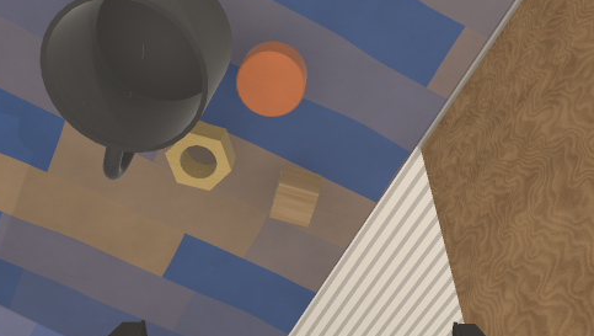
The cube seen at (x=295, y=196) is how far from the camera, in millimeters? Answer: Roughly 404 mm from the viewpoint.
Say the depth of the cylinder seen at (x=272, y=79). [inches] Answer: 14.6 in or so.
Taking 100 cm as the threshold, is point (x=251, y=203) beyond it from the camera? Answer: No.
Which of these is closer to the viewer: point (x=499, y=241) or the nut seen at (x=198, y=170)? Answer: Going with the nut seen at (x=198, y=170).
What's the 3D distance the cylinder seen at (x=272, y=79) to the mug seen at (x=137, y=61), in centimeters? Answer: ~9.1 cm
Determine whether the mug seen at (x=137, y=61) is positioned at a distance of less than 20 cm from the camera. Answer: No.
